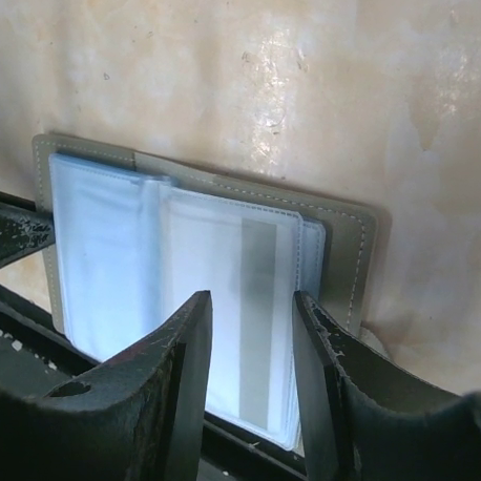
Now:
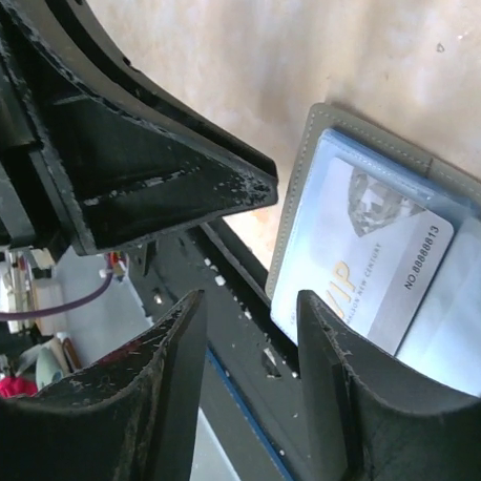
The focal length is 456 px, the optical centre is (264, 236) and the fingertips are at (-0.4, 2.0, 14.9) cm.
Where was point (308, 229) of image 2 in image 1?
[71, 251]
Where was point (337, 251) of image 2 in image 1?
[97, 261]
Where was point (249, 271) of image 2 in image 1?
[39, 322]
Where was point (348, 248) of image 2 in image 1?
[103, 254]
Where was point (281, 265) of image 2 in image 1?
[62, 299]
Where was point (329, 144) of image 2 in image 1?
[58, 165]
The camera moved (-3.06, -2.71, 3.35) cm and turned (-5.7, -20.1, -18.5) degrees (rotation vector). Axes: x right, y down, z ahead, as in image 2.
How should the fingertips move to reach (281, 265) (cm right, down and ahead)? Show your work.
In image 1: (62, 299)
Lens distortion: small
Corrected for the turn = (62, 299) rotated by (5.7, 20.1, 18.5) degrees = (230, 213)
Parallax in y = 213 - 265 = -52 px
Pixels from centre = 213 - 236 = -23 px
Depth = (focal length * move down - pixels from centre * move ahead) / parallax = (456 * (-2.71) - (-23) * 3.35) / (-52) = (-1235.76 - (-77.05)) / (-52) = -1158.71 / (-52) = 22.3 cm
Right of the camera = (x - centre x) * depth / focal length = (281 - 264) * 22.3 / 456 = 0.8 cm
Down from the camera = (y - centre y) * depth / focal length = (265 - 236) * 22.3 / 456 = 1.4 cm
From the fingertips = (right, down, depth) - fingertips = (0.8, 1.4, 22.3) - (-0.4, 2.0, 14.9) = (1.2, -0.6, 7.4) cm
Would the fingertips close on that exact spot? no
